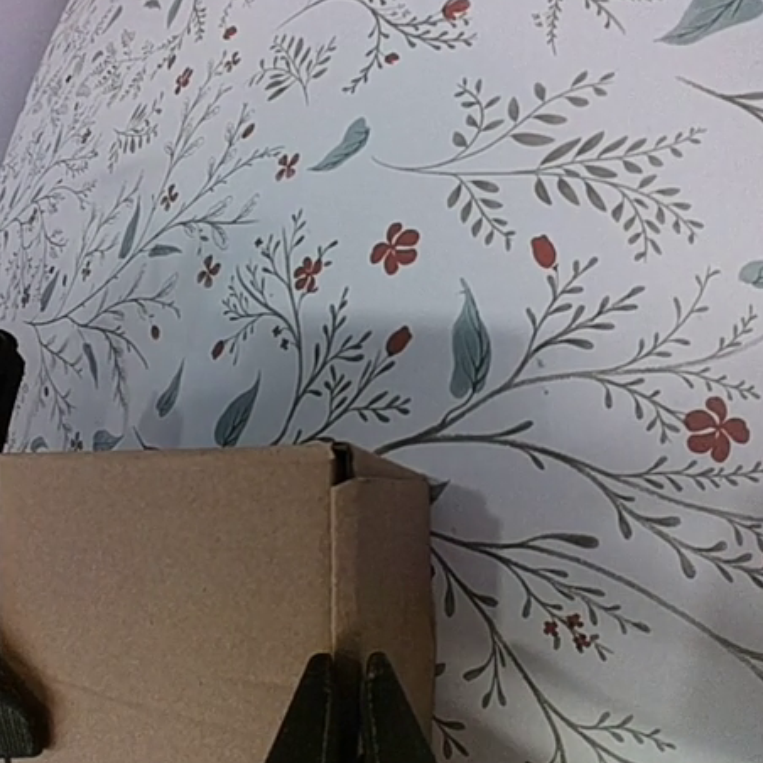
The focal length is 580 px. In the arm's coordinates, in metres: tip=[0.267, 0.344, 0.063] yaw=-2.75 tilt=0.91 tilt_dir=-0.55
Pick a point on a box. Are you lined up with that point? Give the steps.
Box: at (162, 586)
Going straight down, the gripper lands at: (478, 625)
Error right in the image ≈ -0.041 m
Error up in the image ≈ 0.015 m
Image right, in the arm's axes = (cos(yaw), sin(yaw)) = (cos(-2.75), sin(-2.75)) = (-0.924, -0.382)
Image up, in the arm's axes = (-sin(yaw), cos(yaw)) = (0.382, -0.924)
Move = error right × image right + error up × image up = -0.041 × (-0.924, -0.382) + 0.015 × (0.382, -0.924) = (0.044, 0.002) m
New position = tip + move = (0.267, 0.344) + (0.044, 0.002) = (0.311, 0.346) m
Length of the move = √(0.044² + 0.002²) = 0.044 m
Lined up (within 0.02 m)? 0.044 ≥ 0.02, so no
